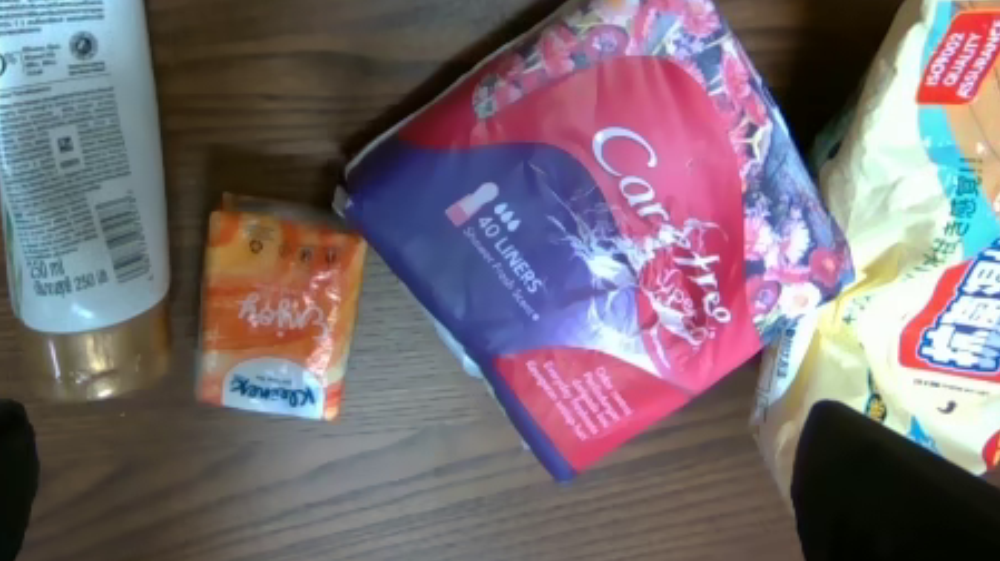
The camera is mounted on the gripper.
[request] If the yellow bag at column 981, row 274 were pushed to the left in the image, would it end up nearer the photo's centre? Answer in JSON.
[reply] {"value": "yes"}
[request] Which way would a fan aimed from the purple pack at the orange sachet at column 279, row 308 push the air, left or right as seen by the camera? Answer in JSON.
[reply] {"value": "left"}
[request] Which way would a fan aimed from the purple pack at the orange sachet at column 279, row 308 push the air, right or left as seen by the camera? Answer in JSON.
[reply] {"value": "left"}
